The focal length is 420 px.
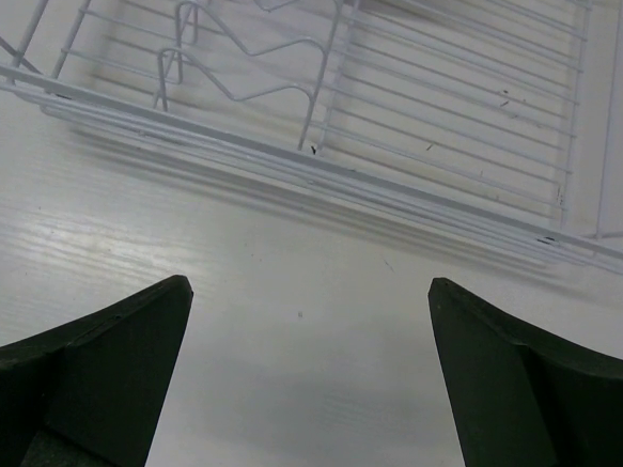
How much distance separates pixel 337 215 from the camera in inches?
11.78

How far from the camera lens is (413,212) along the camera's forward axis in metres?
0.308

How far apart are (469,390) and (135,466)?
0.091m

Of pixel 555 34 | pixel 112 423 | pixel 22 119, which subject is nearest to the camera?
pixel 112 423

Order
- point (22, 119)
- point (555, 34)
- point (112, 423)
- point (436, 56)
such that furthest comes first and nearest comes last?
1. point (555, 34)
2. point (436, 56)
3. point (22, 119)
4. point (112, 423)

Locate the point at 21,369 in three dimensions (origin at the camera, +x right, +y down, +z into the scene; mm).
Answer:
(-50, 24, 74)

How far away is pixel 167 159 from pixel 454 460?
0.934 ft

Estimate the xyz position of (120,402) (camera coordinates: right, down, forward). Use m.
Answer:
(-0.048, 0.042, 0.105)

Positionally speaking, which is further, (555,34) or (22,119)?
(555,34)

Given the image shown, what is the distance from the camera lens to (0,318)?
254mm

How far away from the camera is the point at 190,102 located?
0.971 ft

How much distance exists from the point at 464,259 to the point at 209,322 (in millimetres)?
187

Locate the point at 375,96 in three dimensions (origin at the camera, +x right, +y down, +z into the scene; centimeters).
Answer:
(4.9, -10.5, 32.0)

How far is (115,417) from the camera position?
10.3 centimetres

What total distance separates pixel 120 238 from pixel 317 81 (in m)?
0.178

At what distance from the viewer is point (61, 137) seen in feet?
0.909

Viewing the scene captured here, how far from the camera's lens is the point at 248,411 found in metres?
0.268

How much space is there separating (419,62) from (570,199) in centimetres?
16.6

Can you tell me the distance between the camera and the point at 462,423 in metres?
0.112

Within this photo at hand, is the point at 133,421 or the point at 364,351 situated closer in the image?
the point at 133,421

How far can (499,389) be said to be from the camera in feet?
0.283

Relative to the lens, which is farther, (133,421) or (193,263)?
(193,263)

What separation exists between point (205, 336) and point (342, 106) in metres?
0.191
